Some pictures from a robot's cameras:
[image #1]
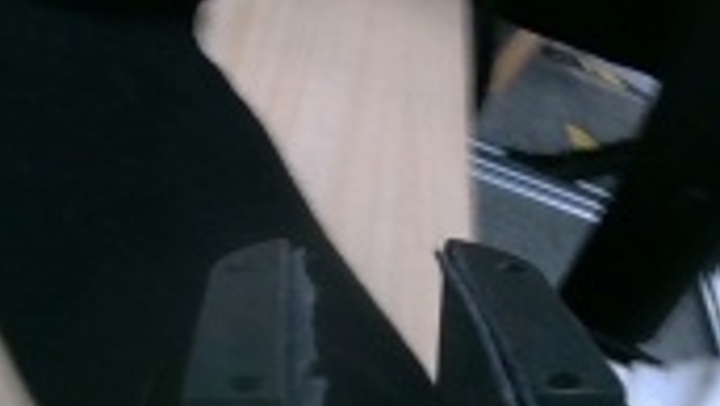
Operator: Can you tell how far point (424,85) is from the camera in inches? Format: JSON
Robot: {"answer_in": 10.7}
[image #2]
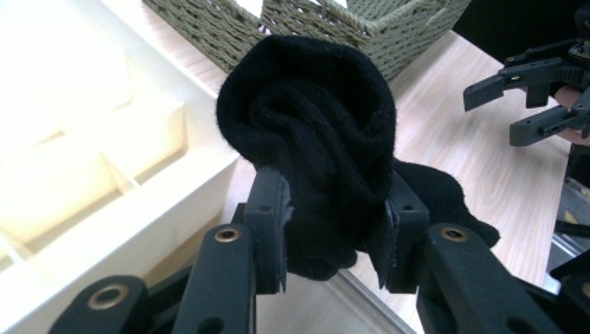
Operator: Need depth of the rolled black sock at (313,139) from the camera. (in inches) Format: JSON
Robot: {"answer_in": 3.2}
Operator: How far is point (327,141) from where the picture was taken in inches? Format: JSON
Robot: {"answer_in": 3.2}
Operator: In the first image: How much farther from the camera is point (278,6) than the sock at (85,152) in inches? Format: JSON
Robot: {"answer_in": 2.9}
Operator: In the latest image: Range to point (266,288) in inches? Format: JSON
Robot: {"answer_in": 3.1}
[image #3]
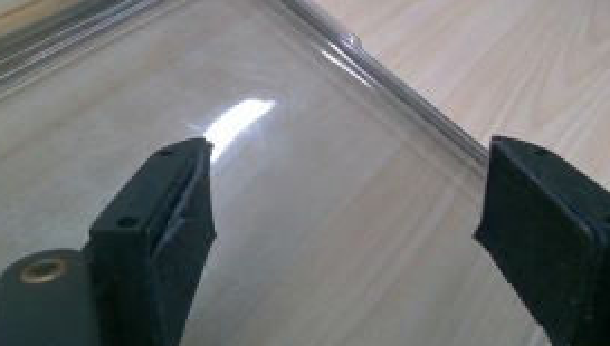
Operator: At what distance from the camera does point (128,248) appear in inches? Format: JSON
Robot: {"answer_in": 2.7}
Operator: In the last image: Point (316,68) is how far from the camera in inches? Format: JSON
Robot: {"answer_in": 7.5}
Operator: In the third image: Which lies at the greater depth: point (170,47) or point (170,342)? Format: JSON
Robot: {"answer": "point (170,47)"}
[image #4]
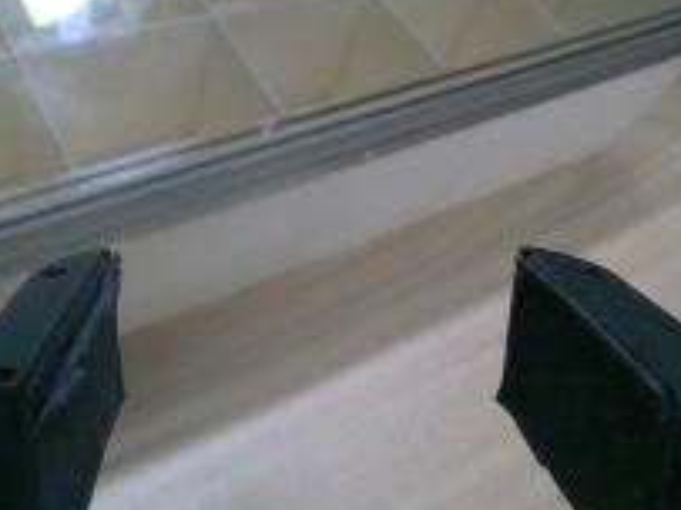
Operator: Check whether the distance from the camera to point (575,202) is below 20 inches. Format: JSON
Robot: {"answer": true}
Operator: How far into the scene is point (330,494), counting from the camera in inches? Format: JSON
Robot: {"answer_in": 7.4}
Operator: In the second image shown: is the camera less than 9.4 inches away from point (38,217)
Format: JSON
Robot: {"answer": true}
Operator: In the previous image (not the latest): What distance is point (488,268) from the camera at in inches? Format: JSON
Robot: {"answer_in": 6.5}
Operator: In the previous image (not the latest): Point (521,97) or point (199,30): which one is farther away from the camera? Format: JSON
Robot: {"answer": "point (521,97)"}
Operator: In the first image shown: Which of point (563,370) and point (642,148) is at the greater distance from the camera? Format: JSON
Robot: {"answer": "point (642,148)"}
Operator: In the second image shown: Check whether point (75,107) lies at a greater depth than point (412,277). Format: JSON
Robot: {"answer": true}
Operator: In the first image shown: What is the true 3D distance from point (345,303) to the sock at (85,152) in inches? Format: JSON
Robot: {"answer_in": 2.5}
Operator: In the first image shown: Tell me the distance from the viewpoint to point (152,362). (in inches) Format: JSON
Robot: {"answer_in": 6.5}
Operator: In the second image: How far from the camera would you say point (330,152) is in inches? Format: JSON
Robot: {"answer_in": 3.2}
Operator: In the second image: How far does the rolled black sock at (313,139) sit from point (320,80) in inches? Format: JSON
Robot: {"answer_in": 0.7}
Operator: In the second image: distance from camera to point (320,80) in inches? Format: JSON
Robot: {"answer_in": 3.3}
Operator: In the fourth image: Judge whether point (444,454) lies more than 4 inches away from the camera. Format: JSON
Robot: {"answer": true}
